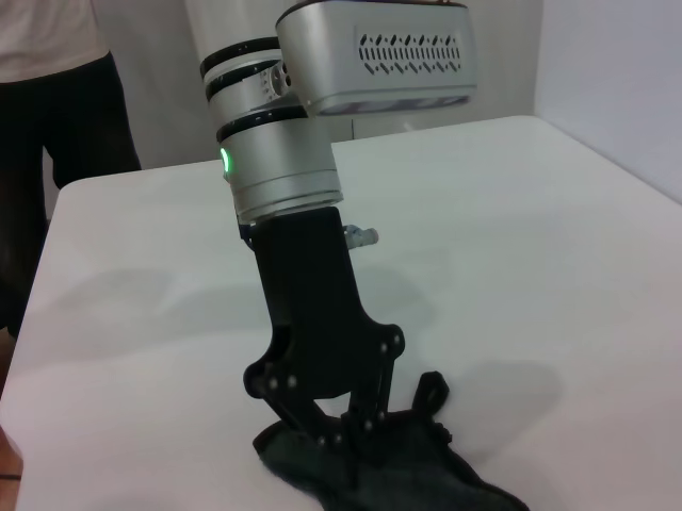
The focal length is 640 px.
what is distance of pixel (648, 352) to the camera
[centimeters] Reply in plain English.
From the look of it, pixel (648, 352) is 43.8 centimetres from the camera.
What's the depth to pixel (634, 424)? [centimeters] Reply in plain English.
From where the picture was taken, pixel (634, 424) is about 38.9 centimetres away.
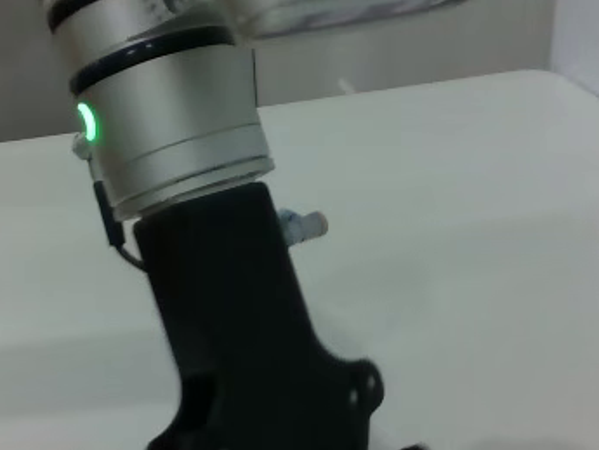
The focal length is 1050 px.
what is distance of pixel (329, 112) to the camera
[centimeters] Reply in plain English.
From the look of it, pixel (329, 112) is 76.7 centimetres from the camera.
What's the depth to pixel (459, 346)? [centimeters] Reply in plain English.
From where the picture was taken, pixel (459, 346) is about 51.5 centimetres away.
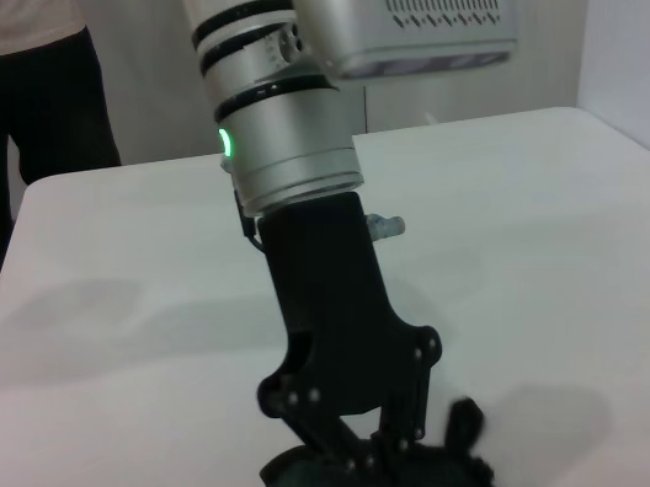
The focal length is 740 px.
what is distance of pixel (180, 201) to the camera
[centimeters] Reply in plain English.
From the look of it, pixel (180, 201) is 69.2 centimetres from the camera.
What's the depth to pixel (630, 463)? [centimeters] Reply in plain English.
From where the picture was taken, pixel (630, 463) is about 38.0 centimetres away.
